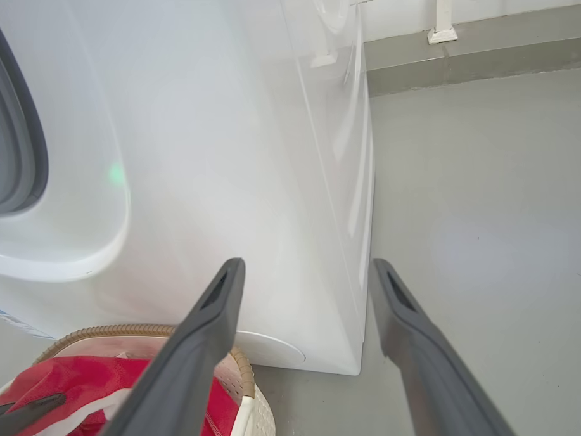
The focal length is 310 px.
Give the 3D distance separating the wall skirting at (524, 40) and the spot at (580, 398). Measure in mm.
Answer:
Around 870 mm
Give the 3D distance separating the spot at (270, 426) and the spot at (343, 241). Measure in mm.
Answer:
Around 228 mm
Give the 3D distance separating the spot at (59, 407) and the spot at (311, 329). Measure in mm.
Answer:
Around 264 mm
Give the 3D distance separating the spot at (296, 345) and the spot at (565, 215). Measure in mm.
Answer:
Around 484 mm
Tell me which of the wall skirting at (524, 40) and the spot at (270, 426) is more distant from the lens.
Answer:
The wall skirting at (524, 40)
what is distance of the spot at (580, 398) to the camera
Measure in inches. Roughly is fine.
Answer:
Around 12 in
